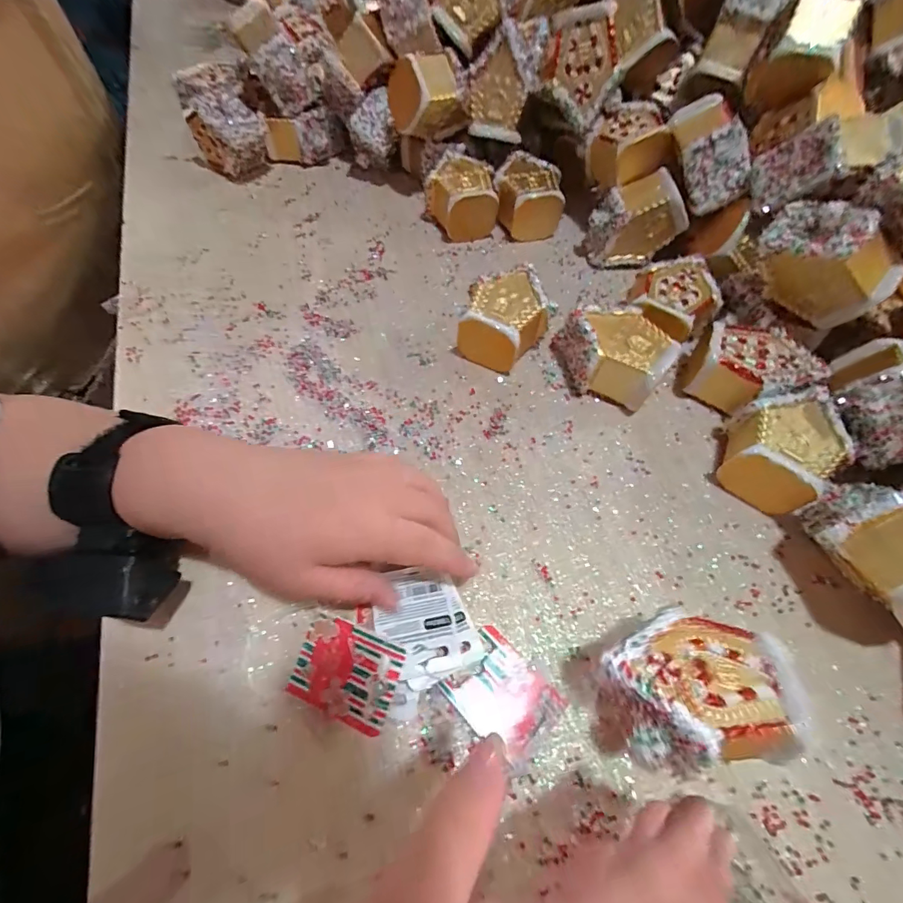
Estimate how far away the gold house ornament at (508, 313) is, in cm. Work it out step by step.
Edges: (504, 272), (504, 373)
True size: about 8.2 cm
Apparent size = 373 - 272 = 101 px
Focal length: about 430 px
Depth = focal length * true size / apparent size = 430 * 8.2 / 101 = 34.9 cm
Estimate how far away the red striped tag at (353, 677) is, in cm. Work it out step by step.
Edges: (301, 649), (395, 696)
True size: about 5.5 cm
Apparent size = sqrt((395 - 301)^2 + (696 - 649)^2) = 105 px
Depth = focal length * true size / apparent size = 430 * 5.5 / 105 = 22.5 cm
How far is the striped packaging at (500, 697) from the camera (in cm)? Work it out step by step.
Edges: (445, 678), (526, 760)
True size: about 6.2 cm
Apparent size = sqrt((526 - 445)^2 + (760 - 678)^2) = 115 px
Depth = focal length * true size / apparent size = 430 * 6.2 / 115 = 23.2 cm
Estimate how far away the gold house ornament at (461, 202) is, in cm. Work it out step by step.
Edges: (454, 151), (454, 242)
True size: about 9.0 cm
Apparent size = 242 - 151 = 91 px
Depth = focal length * true size / apparent size = 430 * 9.0 / 91 = 42.5 cm
